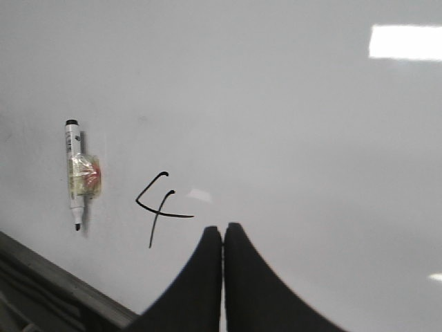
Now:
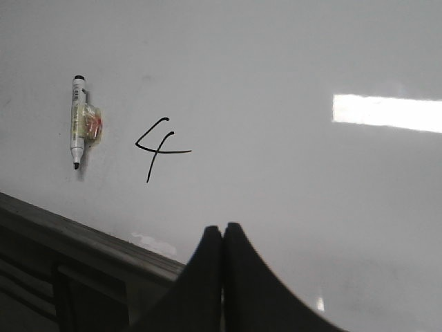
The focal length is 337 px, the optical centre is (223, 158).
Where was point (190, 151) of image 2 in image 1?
[193, 216]
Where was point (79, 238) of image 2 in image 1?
[88, 302]
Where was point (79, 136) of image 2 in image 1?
[78, 194]
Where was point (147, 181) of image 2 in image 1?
[150, 246]
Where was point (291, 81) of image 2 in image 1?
[301, 141]
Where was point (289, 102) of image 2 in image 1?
[300, 168]
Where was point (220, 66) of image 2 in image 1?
[221, 112]
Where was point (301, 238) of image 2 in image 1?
out of view
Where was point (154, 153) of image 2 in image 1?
[155, 215]
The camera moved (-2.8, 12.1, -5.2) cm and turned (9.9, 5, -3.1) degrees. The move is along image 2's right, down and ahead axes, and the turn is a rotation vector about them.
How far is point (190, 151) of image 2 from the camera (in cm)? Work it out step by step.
In image 1: (193, 216)
Lens distortion: small
Corrected for the turn = (193, 216) rotated by (-9.9, -5, 3.1) degrees = (156, 277)
Disparity in y = 277 - 151 = 126 px
Pixels from centre = 277 - 158 = 119 px
Depth = (focal length * move down - pixels from centre * move ahead) / disparity = (337 * 12.1 - 119 * (-5.2)) / 126 = (4077.7 - (-618.8)) / 126 = 4696.5 / 126 = 37.3 cm
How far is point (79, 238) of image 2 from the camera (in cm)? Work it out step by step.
In image 1: (88, 302)
Lens distortion: small
Corrected for the turn = (88, 302) rotated by (-9.9, -5, 3.1) degrees = (27, 376)
Disparity in y = 376 - 238 = 138 px
Pixels from centre = 376 - 158 = 218 px
Depth = (focal length * move down - pixels from centre * move ahead) / disparity = (337 * 12.1 - 218 * (-5.2)) / 138 = (4077.7 - (-1133.6)) / 138 = 5211.3 / 138 = 37.8 cm
